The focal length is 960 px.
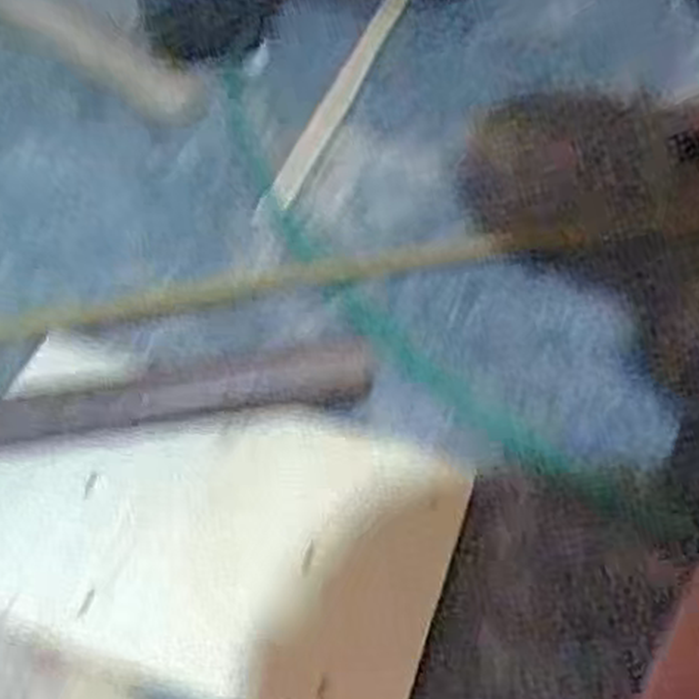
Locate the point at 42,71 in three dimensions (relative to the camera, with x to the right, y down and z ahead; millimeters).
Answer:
(-218, -197, 668)

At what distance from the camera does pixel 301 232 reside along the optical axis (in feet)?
1.976

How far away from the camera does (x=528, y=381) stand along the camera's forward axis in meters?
0.557

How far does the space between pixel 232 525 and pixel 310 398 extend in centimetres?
9.0

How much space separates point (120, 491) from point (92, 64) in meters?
0.366

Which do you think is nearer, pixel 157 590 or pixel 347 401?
pixel 157 590

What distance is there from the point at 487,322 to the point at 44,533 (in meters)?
0.278

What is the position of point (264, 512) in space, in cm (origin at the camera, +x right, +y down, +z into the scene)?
(-4.4, 8.4, 49.2)

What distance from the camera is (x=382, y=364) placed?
0.558 metres

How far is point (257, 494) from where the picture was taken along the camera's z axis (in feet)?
1.632

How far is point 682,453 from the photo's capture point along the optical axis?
0.530m

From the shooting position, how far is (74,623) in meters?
0.445

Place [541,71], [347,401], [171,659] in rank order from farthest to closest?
1. [541,71]
2. [347,401]
3. [171,659]

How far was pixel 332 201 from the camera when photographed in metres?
0.621

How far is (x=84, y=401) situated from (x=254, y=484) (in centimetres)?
10.3

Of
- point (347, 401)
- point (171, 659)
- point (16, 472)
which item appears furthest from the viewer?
point (347, 401)

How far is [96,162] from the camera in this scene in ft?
2.142

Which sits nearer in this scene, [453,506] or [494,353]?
[453,506]

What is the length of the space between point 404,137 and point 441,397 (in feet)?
0.677

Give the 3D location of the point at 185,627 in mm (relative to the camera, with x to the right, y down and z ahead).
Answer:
(-77, 131, 450)

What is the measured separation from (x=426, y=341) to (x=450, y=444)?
0.067 meters

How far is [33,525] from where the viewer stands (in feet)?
1.547

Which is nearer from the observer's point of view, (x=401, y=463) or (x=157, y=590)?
(x=157, y=590)
